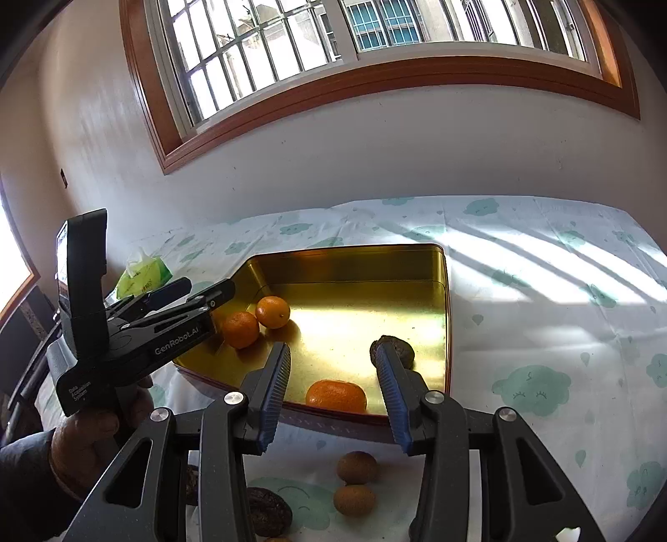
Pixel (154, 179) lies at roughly 0.831 m from the camera.
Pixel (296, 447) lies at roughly 0.164 m from the camera.
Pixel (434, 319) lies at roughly 0.228 m from the camera.
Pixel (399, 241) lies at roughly 0.351 m from the camera.
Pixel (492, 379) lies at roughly 0.161 m from the camera.
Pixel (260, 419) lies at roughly 0.070 m from the camera.
